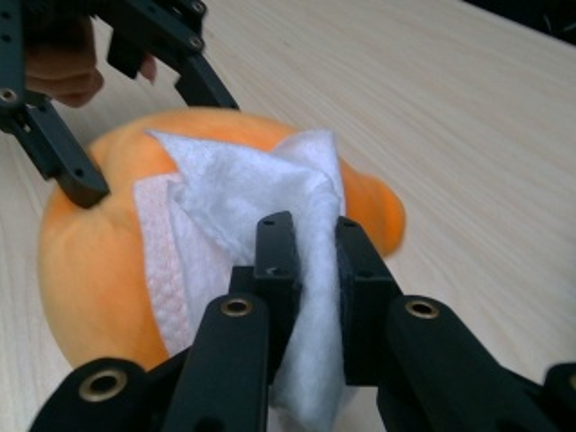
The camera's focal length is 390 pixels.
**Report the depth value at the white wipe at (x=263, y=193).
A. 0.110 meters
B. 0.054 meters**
A

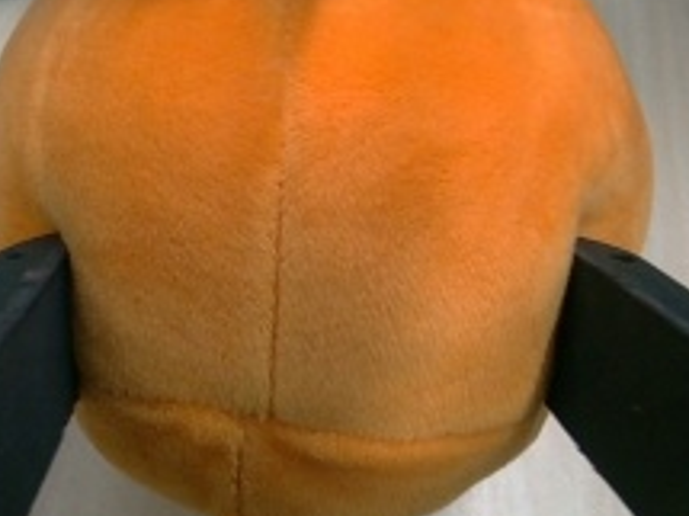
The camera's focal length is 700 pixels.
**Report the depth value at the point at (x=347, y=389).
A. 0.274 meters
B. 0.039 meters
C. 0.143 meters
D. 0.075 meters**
D

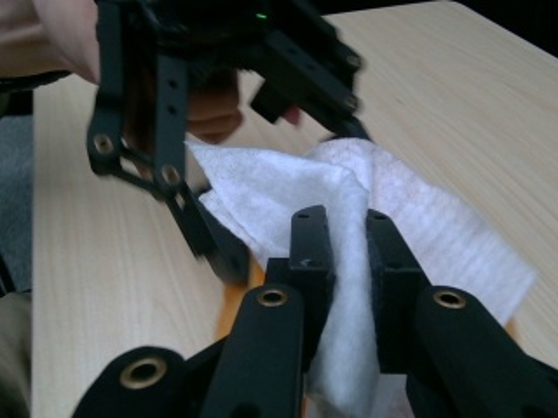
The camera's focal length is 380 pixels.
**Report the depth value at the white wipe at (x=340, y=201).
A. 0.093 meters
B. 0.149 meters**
A

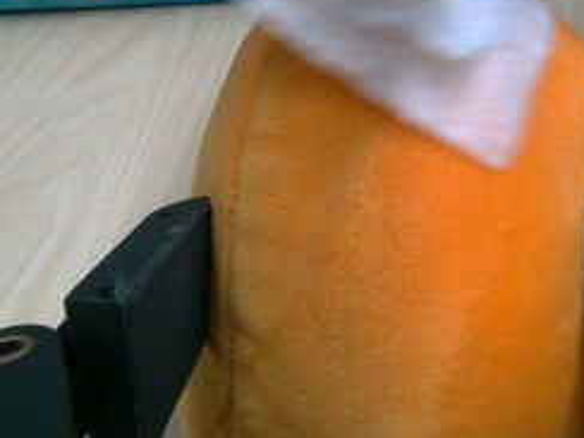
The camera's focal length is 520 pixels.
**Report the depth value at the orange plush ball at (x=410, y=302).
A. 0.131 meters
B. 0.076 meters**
B

